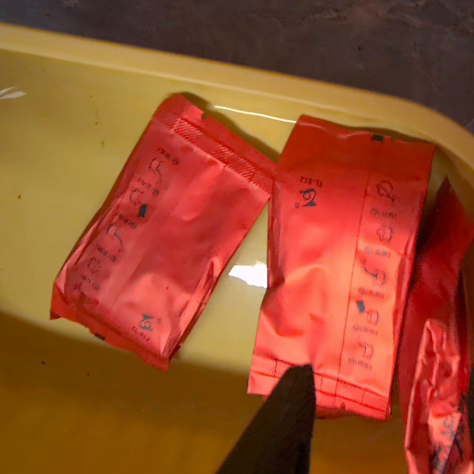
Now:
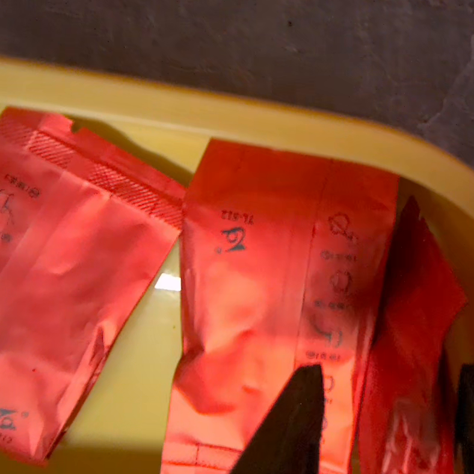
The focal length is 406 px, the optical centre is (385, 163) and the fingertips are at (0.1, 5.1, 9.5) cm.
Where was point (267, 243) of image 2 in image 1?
[332, 201]
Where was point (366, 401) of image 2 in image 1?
[405, 332]
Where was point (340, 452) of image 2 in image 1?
[383, 377]
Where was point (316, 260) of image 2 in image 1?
[366, 215]
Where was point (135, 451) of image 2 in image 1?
[226, 370]
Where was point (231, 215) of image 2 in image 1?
[307, 180]
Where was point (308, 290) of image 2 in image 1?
[360, 239]
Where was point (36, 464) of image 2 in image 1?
[160, 366]
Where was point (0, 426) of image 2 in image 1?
[142, 328]
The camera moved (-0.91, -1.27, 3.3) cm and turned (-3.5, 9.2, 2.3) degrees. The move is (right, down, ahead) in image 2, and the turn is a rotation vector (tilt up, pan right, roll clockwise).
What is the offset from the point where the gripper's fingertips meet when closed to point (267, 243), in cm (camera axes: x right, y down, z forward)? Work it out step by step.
Match in image 1: (332, 201)
Lens distortion: small
Without the rotation = (332, 201) rotated by (3.5, -9.2, -2.3) degrees = (265, 180)
Disparity in y = 180 − 243 = -63 px
Pixels from centre = 180 − 163 = 17 px
Depth = (focal length × move down − pixels from centre × move ahead) ÷ disparity = (406 × (-1.27) − 17 × 3.3) ÷ (-63) = (-515.62 − 56.1) ÷ (-63) = -571.72 ÷ (-63) = 9.1 cm
Right of the camera = (x − centre x) × depth ÷ focal length = (267 − 385) × 9.1 ÷ 406 = -2.6 cm
Down from the camera = (y − centre y) × depth ÷ focal length = (243 − 163) × 9.1 ÷ 406 = 1.8 cm
From the fingertips = (right, down, depth) − fingertips = (-2.6, 1.8, 9.1) − (0.1, 5.1, 9.5) = (-2.7, -3.3, -0.4) cm
Would the fingertips close on that exact spot? no
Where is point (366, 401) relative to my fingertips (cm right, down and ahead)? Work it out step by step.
Match in image 1: (405, 332)
Lens distortion: small
Without the rotation = (405, 332) rotated by (3.5, -9.2, -2.3) degrees = (346, 304)
Disparity in y = 304 − 401 = -97 px
Pixels from centre = 304 − 163 = 141 px
Depth = (focal length × move down − pixels from centre × move ahead) ÷ disparity = (406 × (-1.27) − 141 × 3.3) ÷ (-97) = (-515.62 − 465.3) ÷ (-97) = -980.92 ÷ (-97) = 10.1 cm
Right of the camera ≈ -0.5 cm
Down from the camera ≈ 5.5 cm
From the fingertips = (right, down, depth) − fingertips = (-0.5, 5.5, 10.1) − (0.1, 5.1, 9.5) = (-0.6, 0.4, 0.6) cm
Would the fingertips close on that exact spot? yes
